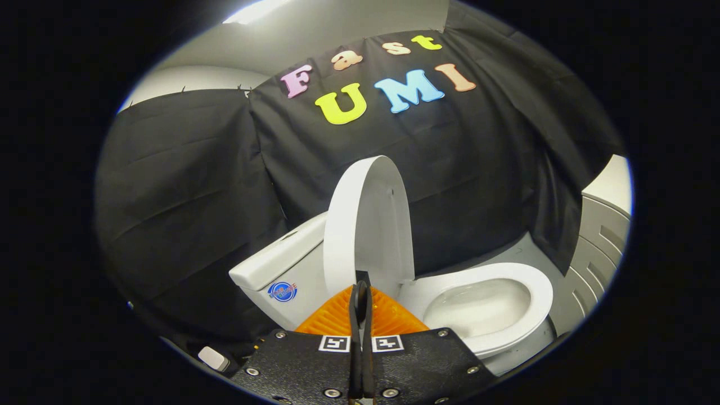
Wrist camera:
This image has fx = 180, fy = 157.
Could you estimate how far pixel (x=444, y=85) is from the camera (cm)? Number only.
81.0

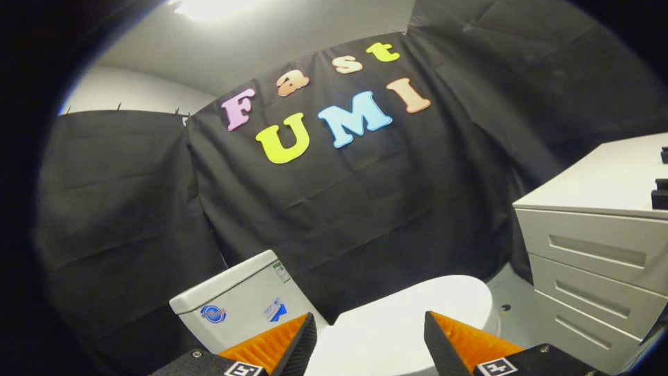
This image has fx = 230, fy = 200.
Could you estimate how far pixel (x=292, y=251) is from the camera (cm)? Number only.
112.4

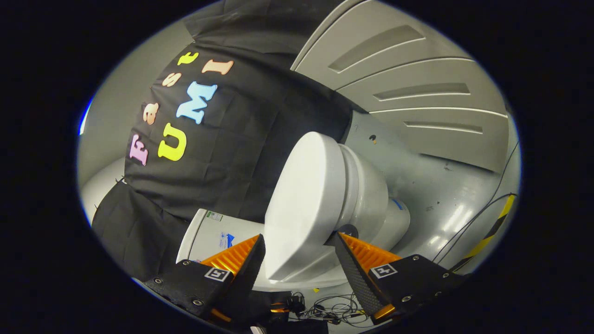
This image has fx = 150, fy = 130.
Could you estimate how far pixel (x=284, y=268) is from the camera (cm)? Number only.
24.6

